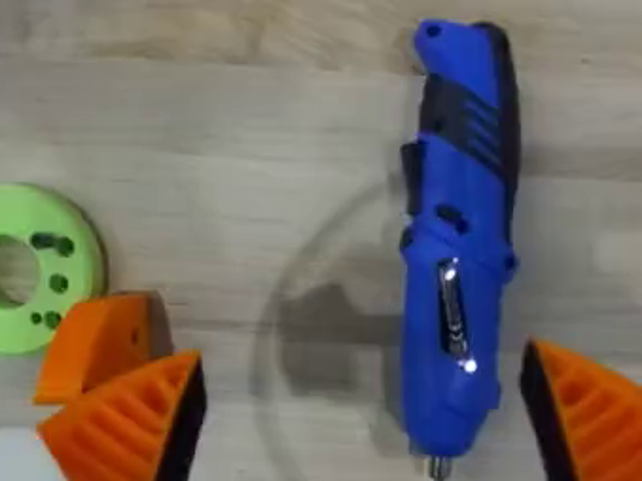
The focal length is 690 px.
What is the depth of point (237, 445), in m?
0.375
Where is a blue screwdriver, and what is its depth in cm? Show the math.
Position in the image: (463, 152)
Endpoints: (404, 258), (515, 260)
Size in the image = √((515 - 404)² + (260 - 258)²) = 111 px
True size ≈ 5.2 cm
Depth = focal length × true size / size in the image = 690 × 5.2 / 111 = 32.3 cm
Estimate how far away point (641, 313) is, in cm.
35.3
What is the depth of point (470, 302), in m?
0.316
